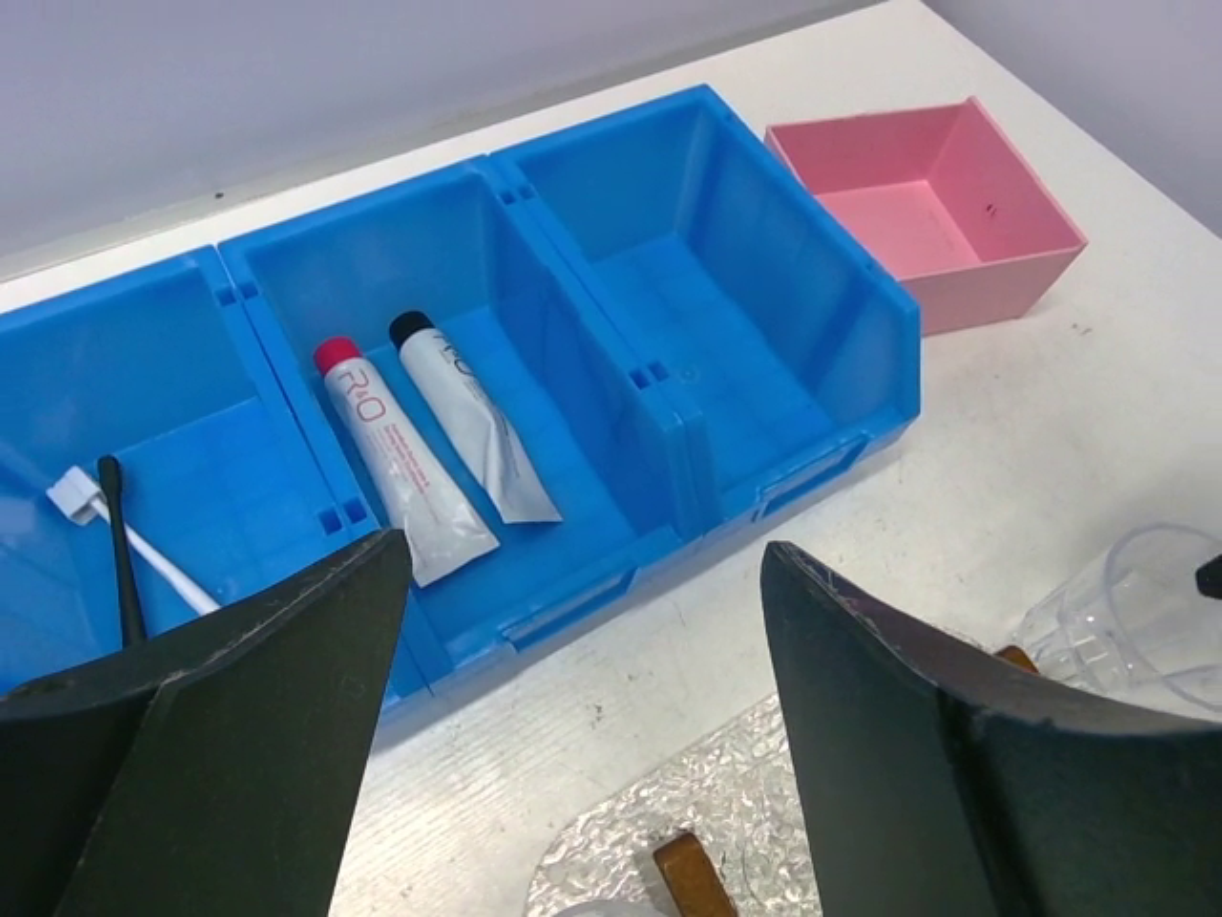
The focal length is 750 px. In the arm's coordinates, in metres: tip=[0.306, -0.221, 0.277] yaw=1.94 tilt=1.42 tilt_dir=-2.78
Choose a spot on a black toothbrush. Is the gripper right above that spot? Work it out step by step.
Black toothbrush: at (119, 554)
Where the gripper would land: (553, 768)
Gap right in the picture ≈ -0.231 m
Gap up in the picture ≈ 0.093 m
Picture right, in the arm's axes = (cos(yaw), sin(yaw)) = (cos(1.94), sin(1.94)) = (-0.361, 0.933)
Picture up, in the arm's axes = (-sin(yaw), cos(yaw)) = (-0.933, -0.361)
Move = gap right × picture right + gap up × picture up = -0.231 × (-0.361, 0.933) + 0.093 × (-0.933, -0.361) = (-0.003, -0.249) m
Target = tip + move = (0.306, -0.221) + (-0.003, -0.249) = (0.303, -0.470) m
Distance to move = √((-0.003)² + (-0.249)²) = 0.249 m
Lined up (within 0.02 m)? 0.249 ≥ 0.02, so no
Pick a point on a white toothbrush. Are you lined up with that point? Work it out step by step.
White toothbrush: at (163, 570)
Where the gripper would land: (553, 768)
Gap right in the picture ≈ -0.208 m
Gap up in the picture ≈ 0.086 m
Picture right, in the arm's axes = (cos(yaw), sin(yaw)) = (cos(1.94), sin(1.94)) = (-0.361, 0.933)
Picture up, in the arm's axes = (-sin(yaw), cos(yaw)) = (-0.933, -0.361)
Move = gap right × picture right + gap up × picture up = -0.208 × (-0.361, 0.933) + 0.086 × (-0.933, -0.361) = (-0.005, -0.225) m
Target = tip + move = (0.306, -0.221) + (-0.005, -0.225) = (0.301, -0.446) m
Distance to move = √((-0.005)² + (-0.225)²) = 0.225 m
Lined up (within 0.02 m)? 0.225 ≥ 0.02, so no
